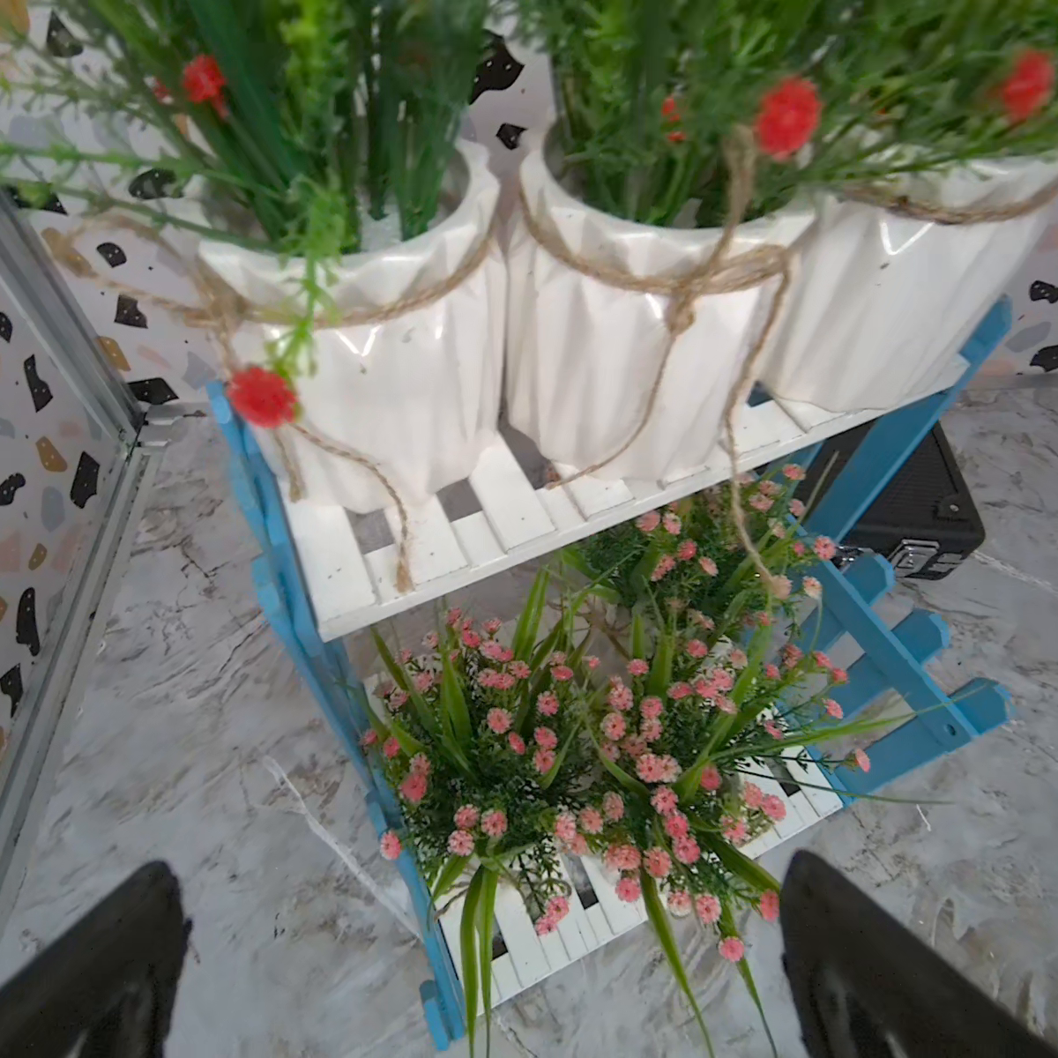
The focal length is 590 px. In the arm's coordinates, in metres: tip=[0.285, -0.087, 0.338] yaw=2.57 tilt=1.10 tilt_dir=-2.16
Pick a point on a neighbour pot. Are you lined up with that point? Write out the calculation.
Neighbour pot: pixel (398, 394)
Going straight down, the gripper lands at: (468, 962)
Error right in the picture ≈ -0.023 m
Error up in the picture ≈ 0.116 m
Picture right, in the arm's axes = (cos(yaw), sin(yaw)) = (cos(2.57), sin(2.57)) = (-0.841, 0.541)
Picture up, in the arm's axes = (-sin(yaw), cos(yaw)) = (-0.541, -0.841)
Move = error right × picture right + error up × picture up = -0.023 × (-0.841, 0.541) + 0.116 × (-0.541, -0.841) = (-0.043, -0.110) m
Target = tip + move = (0.285, -0.087) + (-0.043, -0.110) = (0.242, -0.197) m
Length of the move = √((-0.043)² + (-0.110)²) = 0.118 m
Lined up (within 0.02 m)? 0.118 ≥ 0.02, so no
